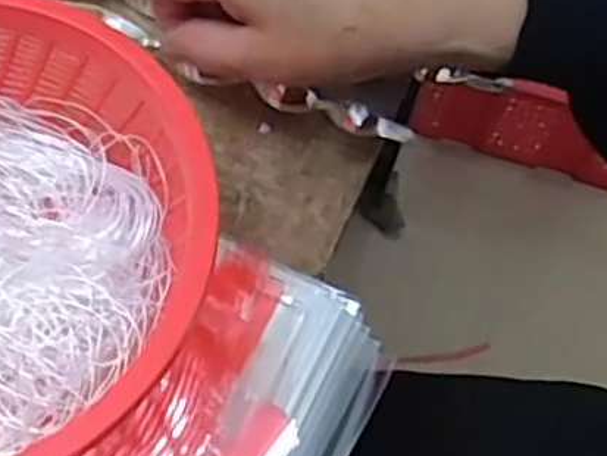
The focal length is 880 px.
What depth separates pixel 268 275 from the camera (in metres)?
0.353

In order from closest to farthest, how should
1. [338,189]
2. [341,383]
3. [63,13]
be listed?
[63,13], [341,383], [338,189]

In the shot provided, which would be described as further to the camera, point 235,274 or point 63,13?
point 235,274

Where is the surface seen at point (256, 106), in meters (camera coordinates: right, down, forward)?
(-0.021, -0.054, 0.394)

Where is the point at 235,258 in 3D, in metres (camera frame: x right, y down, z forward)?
(-0.027, 0.012, 0.352)

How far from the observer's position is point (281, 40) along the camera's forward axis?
33.3 centimetres

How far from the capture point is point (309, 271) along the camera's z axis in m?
0.365

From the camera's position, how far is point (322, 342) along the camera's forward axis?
0.345 metres

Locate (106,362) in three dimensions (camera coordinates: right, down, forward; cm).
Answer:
(-6.8, 4.6, 29.8)

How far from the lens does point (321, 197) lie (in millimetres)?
380

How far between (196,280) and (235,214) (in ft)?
0.345

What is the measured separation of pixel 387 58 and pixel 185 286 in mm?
123

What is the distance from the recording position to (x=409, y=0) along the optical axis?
0.324m

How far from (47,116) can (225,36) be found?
7.8 cm

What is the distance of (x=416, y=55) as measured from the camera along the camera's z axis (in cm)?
33.3

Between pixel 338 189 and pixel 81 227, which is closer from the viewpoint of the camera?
pixel 81 227

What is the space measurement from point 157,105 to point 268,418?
0.392 feet

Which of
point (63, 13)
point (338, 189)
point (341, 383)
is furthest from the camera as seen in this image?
point (338, 189)

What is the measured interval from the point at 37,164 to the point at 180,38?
80 millimetres

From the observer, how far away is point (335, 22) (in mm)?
326

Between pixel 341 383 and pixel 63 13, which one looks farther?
pixel 341 383

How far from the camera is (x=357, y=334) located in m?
0.351

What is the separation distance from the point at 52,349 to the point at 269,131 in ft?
0.476
